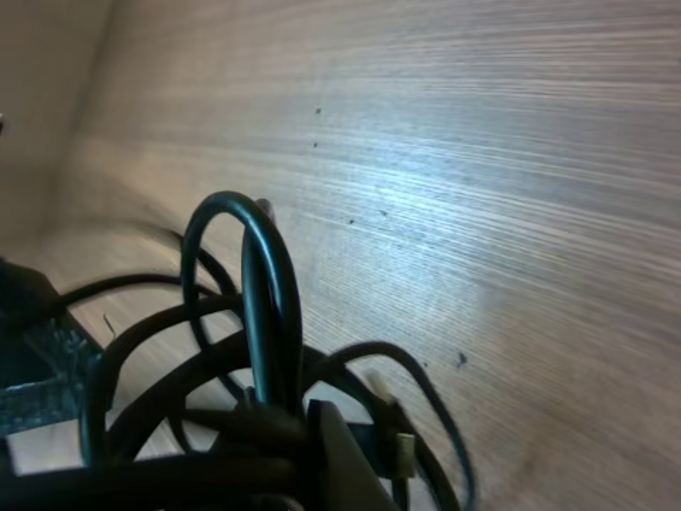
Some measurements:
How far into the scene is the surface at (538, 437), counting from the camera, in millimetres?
Depth: 234 millimetres.
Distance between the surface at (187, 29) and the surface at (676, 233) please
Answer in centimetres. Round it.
Close to 55 centimetres.
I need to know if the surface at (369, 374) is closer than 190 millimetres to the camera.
no
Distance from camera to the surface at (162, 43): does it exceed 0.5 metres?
yes
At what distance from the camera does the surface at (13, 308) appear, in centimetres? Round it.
Depth: 15 centimetres.
